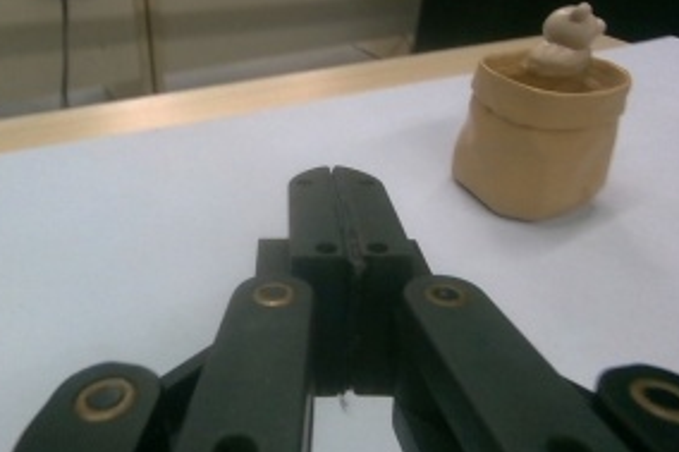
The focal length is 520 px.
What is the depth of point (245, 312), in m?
0.068
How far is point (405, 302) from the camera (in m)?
0.071
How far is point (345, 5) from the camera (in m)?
1.669
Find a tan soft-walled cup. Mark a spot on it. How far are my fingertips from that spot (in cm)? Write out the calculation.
Where the fingertips would meet: pixel (324, 213), depth ≈ 11.4 cm
Tan soft-walled cup: pixel (534, 144), depth ≈ 25.9 cm
Ahead = object depth - fingertip depth = 25.9 - 11.4 = 14.5 cm
Right of the fingertips ≈ 11.8 cm
Down from the fingertips ≈ -2.5 cm
Straight-line distance = √(ahead² + right² + down²) = √(14.5² + 11.8² + (-2.5)²) = 18.9 cm
